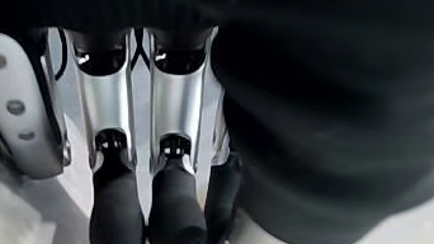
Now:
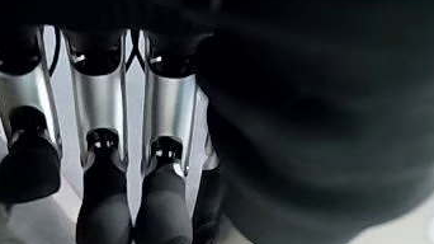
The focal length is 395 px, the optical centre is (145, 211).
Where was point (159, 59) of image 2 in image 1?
on the gripper
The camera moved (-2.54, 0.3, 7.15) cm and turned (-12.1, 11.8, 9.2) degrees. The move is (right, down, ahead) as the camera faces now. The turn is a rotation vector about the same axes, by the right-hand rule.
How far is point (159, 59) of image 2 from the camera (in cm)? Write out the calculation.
Same point in image 1: it moves with the camera, so can't triangulate
Estimated depth ≈ 12.1 cm
